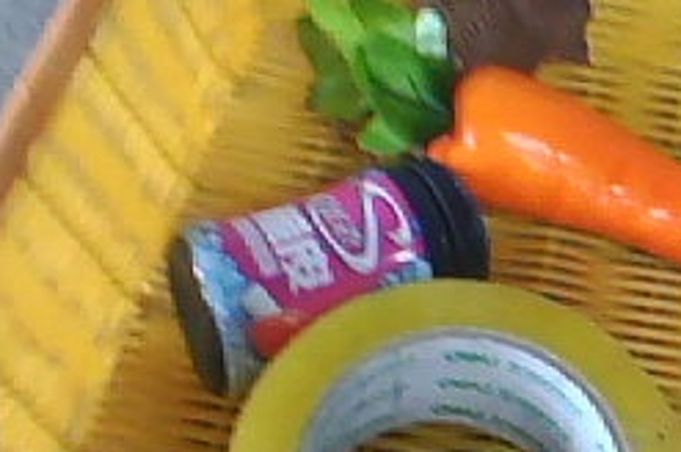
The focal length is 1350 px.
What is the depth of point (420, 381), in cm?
35.1
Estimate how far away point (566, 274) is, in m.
0.410
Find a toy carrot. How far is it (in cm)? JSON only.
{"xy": [527, 141], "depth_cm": 39.1}
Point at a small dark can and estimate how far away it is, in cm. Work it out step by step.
Position in the image: (252, 276)
Edges: (182, 326), (465, 188)
Span in pixels = sqrt((465 - 182)^2 + (326 - 188)^2) = 315 px
Actual span: about 8.5 cm
Depth = focal length * actual span / span in pixels = 1350 * 8.5 / 315 = 36.4 cm
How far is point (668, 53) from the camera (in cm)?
46.3
